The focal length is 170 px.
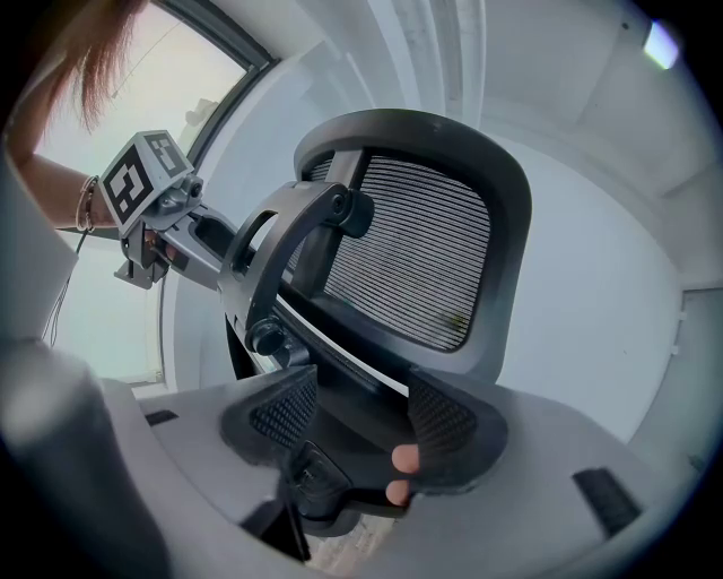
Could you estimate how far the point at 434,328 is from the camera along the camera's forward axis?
115mm

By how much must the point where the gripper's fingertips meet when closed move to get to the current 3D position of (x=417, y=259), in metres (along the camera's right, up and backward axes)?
(0.047, 0.073, -0.013)

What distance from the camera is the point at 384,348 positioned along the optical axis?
0.11m

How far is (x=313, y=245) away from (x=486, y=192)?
0.13 metres

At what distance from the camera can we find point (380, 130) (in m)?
0.10

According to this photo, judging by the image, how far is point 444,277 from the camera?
0.11 metres

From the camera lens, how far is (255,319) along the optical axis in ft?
0.33

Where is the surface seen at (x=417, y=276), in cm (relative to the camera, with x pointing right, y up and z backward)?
(4.0, 0.8, -12.0)

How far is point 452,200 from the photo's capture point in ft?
0.36

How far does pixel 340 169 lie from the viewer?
12.3 centimetres

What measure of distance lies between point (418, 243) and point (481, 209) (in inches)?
2.17

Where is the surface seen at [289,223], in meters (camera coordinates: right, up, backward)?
(-0.046, 0.040, -0.100)

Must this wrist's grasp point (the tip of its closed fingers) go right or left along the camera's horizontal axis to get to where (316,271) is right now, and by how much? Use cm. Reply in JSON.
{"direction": "left", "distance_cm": 2.7}

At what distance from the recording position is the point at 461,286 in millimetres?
111

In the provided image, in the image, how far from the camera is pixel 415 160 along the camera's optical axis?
0.11 m

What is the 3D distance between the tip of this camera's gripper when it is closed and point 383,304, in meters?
0.05

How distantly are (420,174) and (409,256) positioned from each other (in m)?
0.06

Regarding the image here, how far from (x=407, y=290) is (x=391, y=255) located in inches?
1.12

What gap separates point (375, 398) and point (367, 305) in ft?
0.21

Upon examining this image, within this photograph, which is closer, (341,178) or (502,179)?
(502,179)

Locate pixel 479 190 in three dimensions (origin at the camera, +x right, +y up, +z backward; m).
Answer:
(0.084, 0.069, -0.099)

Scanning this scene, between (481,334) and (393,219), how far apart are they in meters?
0.10
